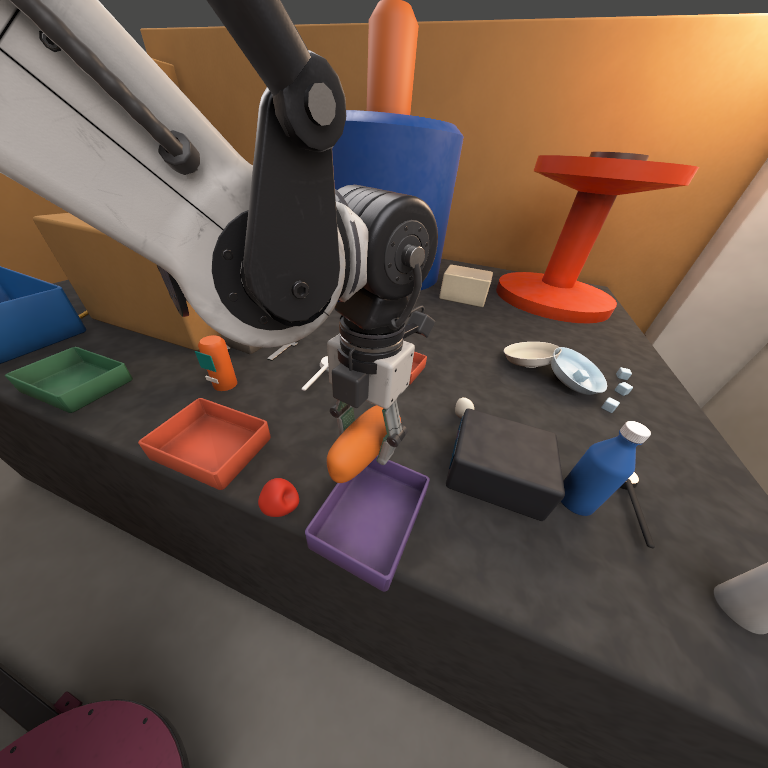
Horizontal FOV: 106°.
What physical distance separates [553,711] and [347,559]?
0.517m

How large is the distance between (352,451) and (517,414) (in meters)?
0.554

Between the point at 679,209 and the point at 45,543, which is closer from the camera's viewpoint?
the point at 45,543

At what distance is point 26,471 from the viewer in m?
1.105

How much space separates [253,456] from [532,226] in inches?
72.25

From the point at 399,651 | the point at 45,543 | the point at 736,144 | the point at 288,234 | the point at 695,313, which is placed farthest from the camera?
the point at 695,313

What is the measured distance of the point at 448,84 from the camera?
4.680 ft

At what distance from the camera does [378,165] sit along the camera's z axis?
1.038 m

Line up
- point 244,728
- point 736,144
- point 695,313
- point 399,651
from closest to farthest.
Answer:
1. point 399,651
2. point 244,728
3. point 736,144
4. point 695,313

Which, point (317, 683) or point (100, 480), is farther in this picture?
point (317, 683)

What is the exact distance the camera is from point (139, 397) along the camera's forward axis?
2.256 ft

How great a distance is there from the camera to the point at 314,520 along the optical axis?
43.9 centimetres

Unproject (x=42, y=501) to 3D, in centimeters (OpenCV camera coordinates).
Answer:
(-137.9, 47.5, 116.8)

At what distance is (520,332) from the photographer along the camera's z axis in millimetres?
1110

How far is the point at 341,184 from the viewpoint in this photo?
111.0 centimetres

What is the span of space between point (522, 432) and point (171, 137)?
1.975ft

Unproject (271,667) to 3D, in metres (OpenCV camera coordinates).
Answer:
(-0.328, 0.826, 0.842)

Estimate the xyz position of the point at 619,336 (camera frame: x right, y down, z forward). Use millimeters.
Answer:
(934, -188, 1146)

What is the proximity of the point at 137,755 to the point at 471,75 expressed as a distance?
2.500 m

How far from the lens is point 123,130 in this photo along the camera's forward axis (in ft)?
0.334

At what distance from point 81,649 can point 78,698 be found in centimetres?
11.9

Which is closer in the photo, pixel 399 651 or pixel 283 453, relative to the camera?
pixel 283 453

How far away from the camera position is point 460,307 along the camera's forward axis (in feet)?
4.140
